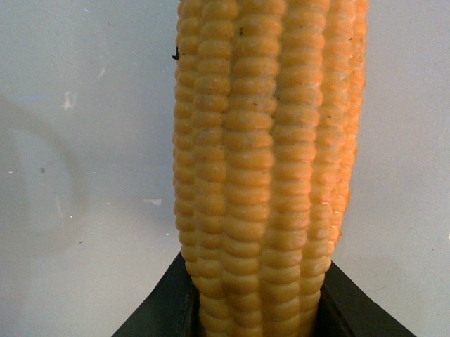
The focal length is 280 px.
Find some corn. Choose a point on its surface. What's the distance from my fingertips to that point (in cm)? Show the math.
Where the fingertips would meet: pixel (247, 234), depth: about 10.0 cm
Corn: pixel (269, 74), depth: about 5.5 cm
Ahead = object depth - fingertip depth = 5.5 - 10.0 = -4.5 cm
Right of the fingertips: about 0.1 cm
Down from the fingertips: about -4.2 cm
Distance = sqrt(ahead^2 + right^2 + down^2) = sqrt((-4.5)^2 + 0.1^2 + (-4.2)^2) = 6.2 cm
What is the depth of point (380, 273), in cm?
12.2
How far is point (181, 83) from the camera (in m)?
0.063
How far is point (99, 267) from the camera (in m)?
0.135
